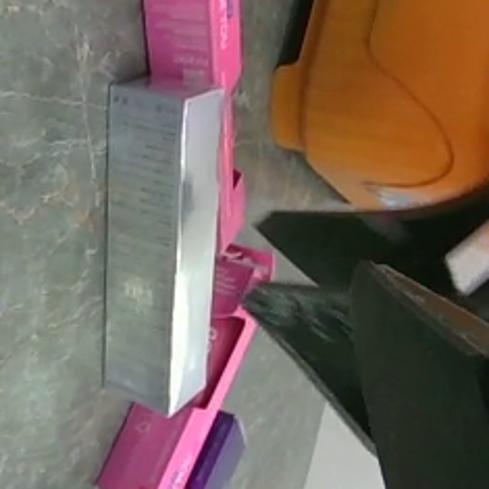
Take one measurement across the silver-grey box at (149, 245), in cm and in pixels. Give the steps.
Actual span ~ 5.5 cm
Edges: (107, 244), (215, 249)
Apparent span = sqrt((215 - 107)**2 + (249 - 244)**2) = 108 px
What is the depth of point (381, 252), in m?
0.394
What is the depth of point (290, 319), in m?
0.318
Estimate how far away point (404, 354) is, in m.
0.119
